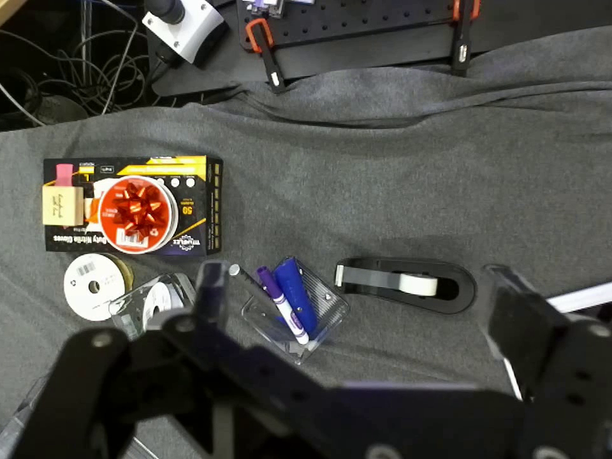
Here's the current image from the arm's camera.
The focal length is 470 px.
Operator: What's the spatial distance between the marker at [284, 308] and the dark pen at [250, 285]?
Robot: Roughly 6.8 centimetres.
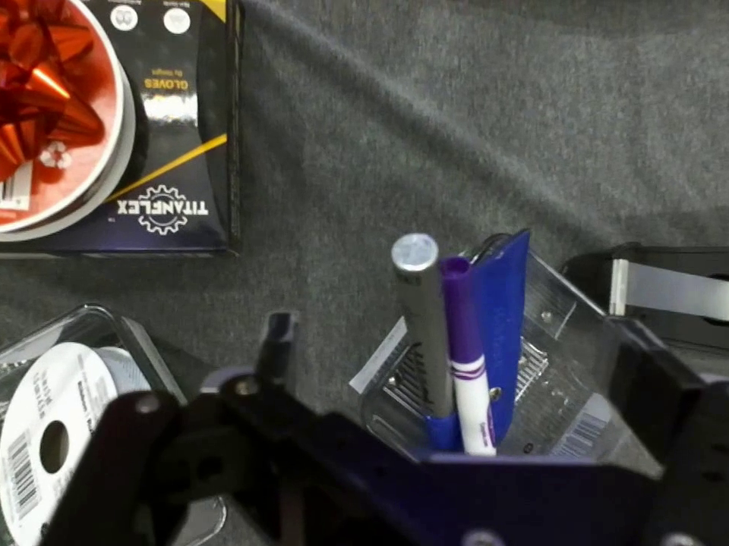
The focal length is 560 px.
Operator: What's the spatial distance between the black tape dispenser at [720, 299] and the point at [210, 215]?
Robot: Roughly 23.6 centimetres.
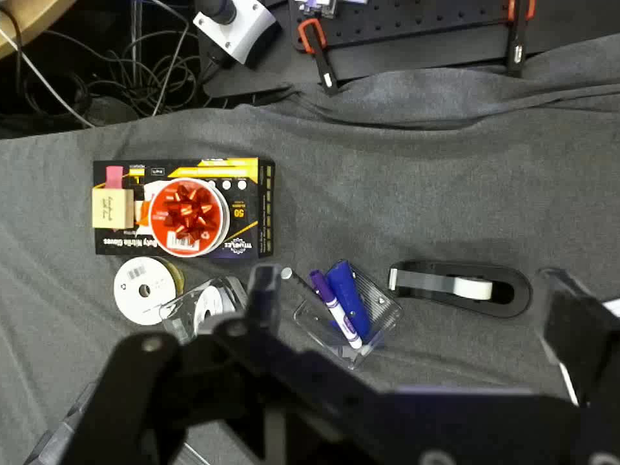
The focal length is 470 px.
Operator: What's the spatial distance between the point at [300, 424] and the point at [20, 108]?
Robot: Roughly 166.6 centimetres.
